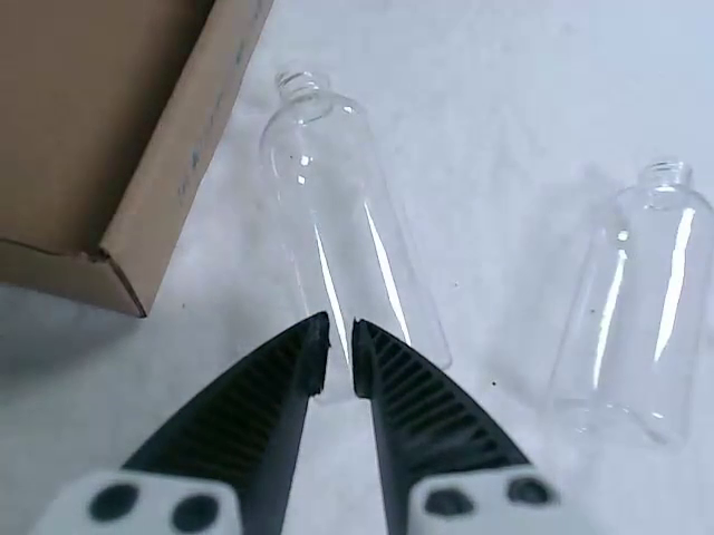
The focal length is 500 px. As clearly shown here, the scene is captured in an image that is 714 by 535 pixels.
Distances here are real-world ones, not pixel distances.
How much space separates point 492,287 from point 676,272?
90mm

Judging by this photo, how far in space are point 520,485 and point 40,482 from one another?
13.5 centimetres

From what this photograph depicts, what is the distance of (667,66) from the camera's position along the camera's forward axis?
0.901 feet

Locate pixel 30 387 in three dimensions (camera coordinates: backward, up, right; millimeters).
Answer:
(-149, -35, -99)

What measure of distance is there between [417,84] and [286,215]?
3.50 inches

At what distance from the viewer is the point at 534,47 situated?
0.824 ft

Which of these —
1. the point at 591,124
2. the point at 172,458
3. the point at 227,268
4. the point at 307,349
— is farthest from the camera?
the point at 591,124

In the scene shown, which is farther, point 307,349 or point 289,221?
point 289,221

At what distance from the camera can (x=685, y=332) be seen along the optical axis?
21.6 centimetres

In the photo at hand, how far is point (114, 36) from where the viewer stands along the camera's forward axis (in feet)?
0.62

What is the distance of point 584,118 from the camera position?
9.62 inches

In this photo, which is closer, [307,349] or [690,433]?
[307,349]

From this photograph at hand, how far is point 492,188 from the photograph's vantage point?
0.22 metres

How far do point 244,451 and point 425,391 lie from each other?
0.04 m

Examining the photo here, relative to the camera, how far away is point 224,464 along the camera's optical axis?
8.5cm

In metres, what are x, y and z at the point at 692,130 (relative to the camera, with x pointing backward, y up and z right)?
(-0.262, 0.071, 0.169)

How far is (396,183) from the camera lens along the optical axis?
20.4cm
